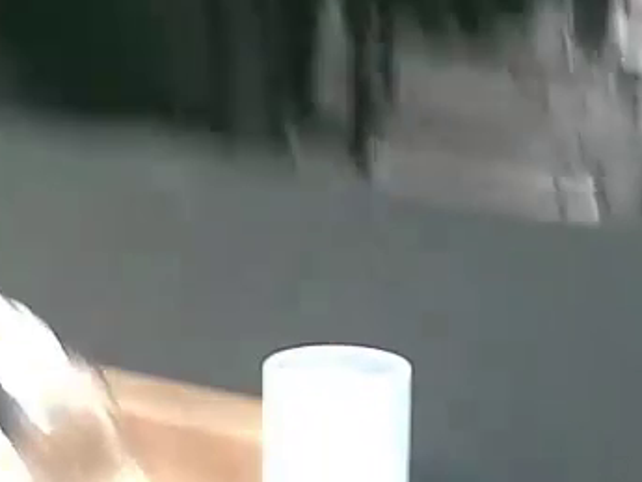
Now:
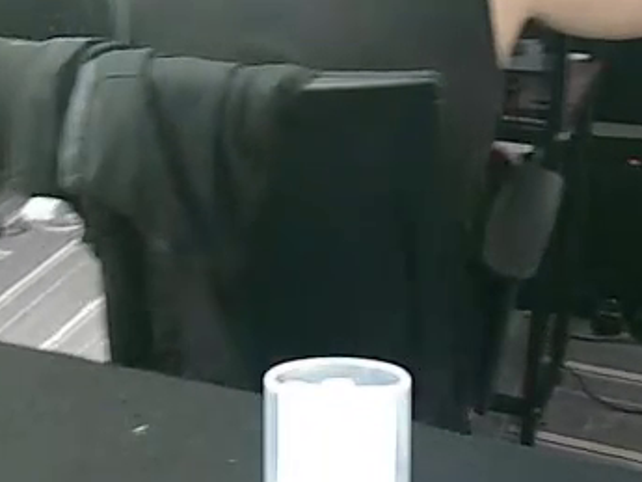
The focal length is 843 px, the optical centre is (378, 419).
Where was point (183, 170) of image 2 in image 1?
out of view
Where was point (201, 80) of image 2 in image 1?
out of view
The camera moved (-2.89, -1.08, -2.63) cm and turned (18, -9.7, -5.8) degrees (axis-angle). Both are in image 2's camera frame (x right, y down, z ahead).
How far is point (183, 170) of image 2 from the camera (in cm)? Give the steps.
In image 1: out of view, so can't triangulate
Depth ≈ 71.8 cm
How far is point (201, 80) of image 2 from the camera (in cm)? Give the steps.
In image 1: out of view, so can't triangulate
Depth ≈ 67.9 cm
